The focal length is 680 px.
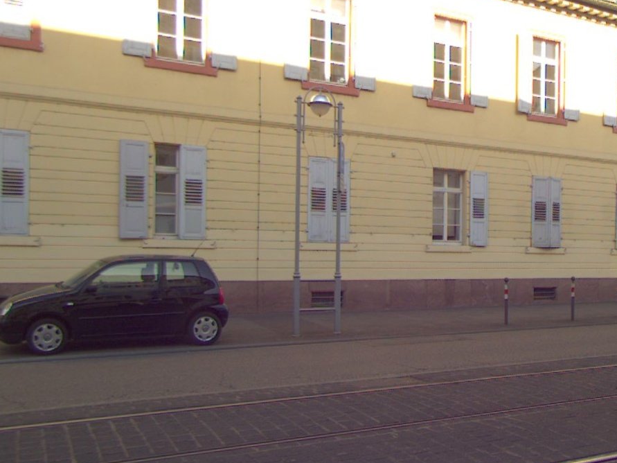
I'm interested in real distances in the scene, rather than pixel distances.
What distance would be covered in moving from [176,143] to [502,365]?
9.86 metres

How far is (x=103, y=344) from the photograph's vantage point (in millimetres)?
11698

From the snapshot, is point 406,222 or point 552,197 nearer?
point 406,222

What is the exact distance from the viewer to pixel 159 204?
1599 centimetres

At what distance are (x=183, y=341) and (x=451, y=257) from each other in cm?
893

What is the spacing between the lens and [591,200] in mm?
20420

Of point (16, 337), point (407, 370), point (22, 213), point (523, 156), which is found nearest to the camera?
point (407, 370)

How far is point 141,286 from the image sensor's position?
1175 cm

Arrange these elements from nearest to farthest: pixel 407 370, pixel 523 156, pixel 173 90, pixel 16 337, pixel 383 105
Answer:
pixel 407 370, pixel 16 337, pixel 173 90, pixel 383 105, pixel 523 156

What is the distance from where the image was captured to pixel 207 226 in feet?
53.1

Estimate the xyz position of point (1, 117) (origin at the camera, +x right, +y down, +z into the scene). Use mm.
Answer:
(-5913, -2144, 14765)

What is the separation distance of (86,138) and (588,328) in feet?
36.4

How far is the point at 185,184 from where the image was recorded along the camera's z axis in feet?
52.3

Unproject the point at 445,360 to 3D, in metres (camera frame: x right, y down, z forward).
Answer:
(1.97, 1.79, 9.59)

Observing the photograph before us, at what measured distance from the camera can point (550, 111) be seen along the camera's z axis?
20102mm

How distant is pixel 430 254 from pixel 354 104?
14.2 ft

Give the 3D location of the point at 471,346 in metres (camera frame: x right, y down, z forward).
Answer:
(2.69, 1.82, 10.96)

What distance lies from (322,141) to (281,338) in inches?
253

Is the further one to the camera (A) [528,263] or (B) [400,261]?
(A) [528,263]

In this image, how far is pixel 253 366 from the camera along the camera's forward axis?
9.50 m

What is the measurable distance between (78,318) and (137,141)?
532 centimetres

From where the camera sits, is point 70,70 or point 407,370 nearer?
point 407,370

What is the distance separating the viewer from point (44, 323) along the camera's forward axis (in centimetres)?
1118
